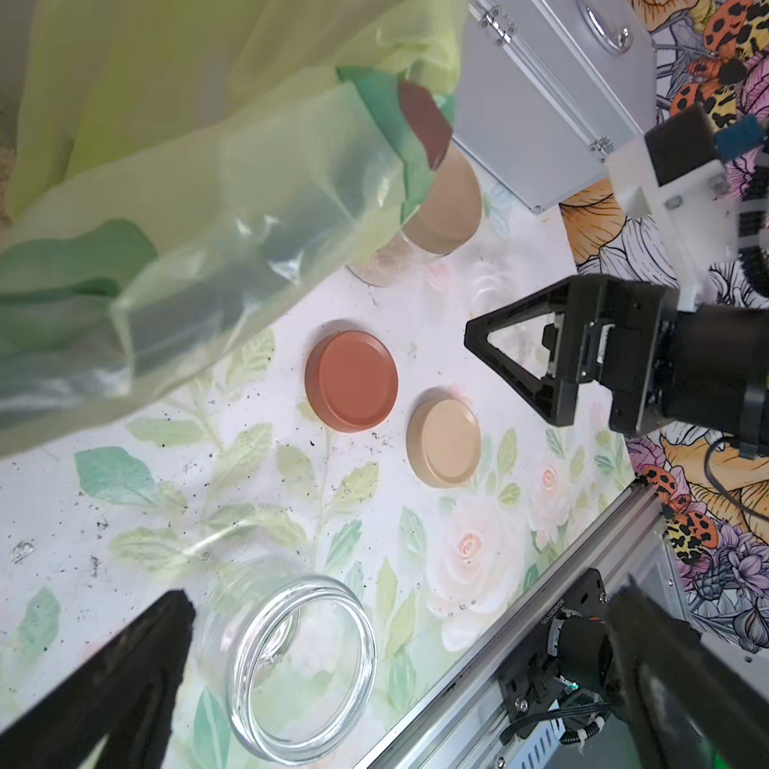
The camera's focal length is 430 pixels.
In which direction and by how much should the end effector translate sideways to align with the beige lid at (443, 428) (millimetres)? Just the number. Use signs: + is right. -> +35
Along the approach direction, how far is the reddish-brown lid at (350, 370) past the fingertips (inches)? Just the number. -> 10.4
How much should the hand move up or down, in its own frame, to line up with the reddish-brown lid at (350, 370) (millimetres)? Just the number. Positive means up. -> -75
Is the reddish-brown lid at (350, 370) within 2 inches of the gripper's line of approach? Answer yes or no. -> no
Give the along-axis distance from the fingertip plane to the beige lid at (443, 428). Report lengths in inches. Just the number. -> 11.2
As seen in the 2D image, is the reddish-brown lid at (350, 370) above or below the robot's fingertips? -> above
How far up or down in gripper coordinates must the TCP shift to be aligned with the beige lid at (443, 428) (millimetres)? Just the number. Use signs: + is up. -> -144
